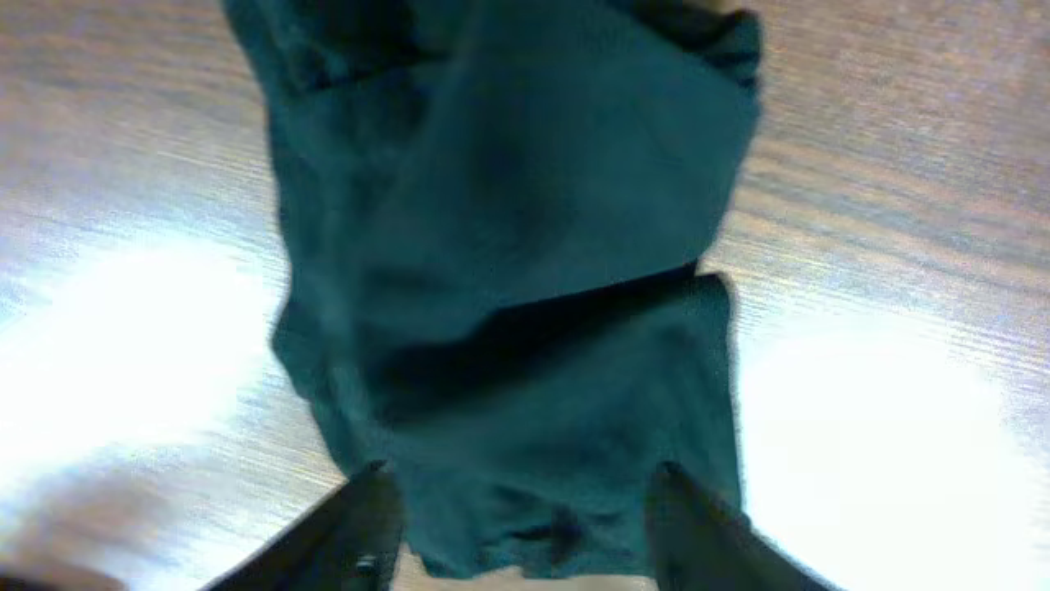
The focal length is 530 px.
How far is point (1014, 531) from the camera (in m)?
0.219
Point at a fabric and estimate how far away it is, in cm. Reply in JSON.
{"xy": [512, 133], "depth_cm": 18.2}
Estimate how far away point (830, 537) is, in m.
0.234
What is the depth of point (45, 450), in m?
0.295
